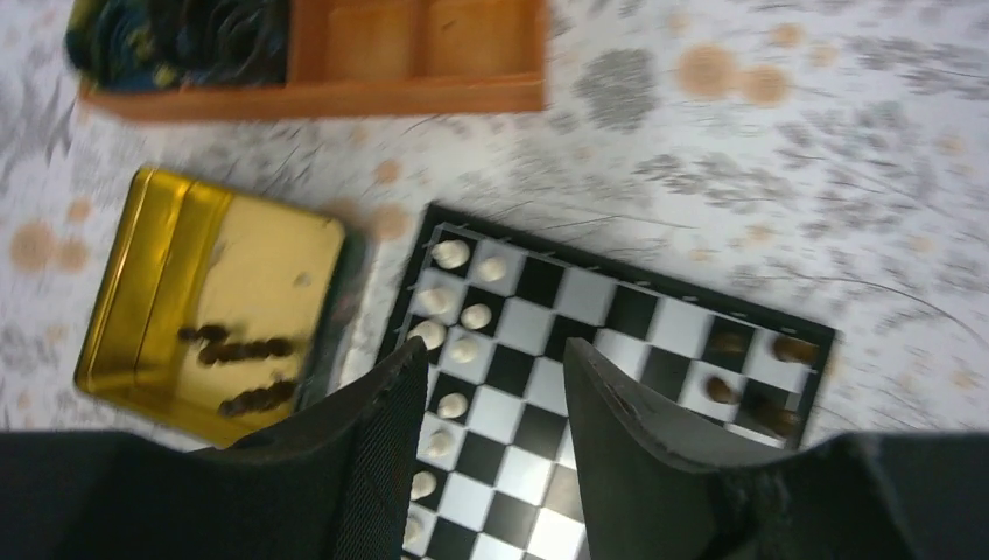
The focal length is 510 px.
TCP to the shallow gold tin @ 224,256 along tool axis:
7.4 inches
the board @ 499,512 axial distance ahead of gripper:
0.7 inches
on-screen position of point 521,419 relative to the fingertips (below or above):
below
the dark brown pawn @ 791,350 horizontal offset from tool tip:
7.2 inches right
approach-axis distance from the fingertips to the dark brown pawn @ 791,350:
3.5 inches
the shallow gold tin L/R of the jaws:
left
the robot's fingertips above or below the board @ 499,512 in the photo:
above
